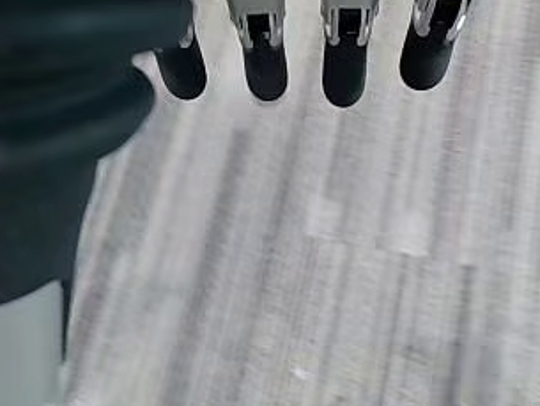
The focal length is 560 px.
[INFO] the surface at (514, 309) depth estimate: 0.568m
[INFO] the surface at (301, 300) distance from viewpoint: 0.600m
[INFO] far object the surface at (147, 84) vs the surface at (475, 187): the surface at (475, 187)
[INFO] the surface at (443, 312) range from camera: 0.576m
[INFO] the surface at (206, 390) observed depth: 0.586m
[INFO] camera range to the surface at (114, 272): 0.634m
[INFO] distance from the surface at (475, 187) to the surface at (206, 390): 0.365m
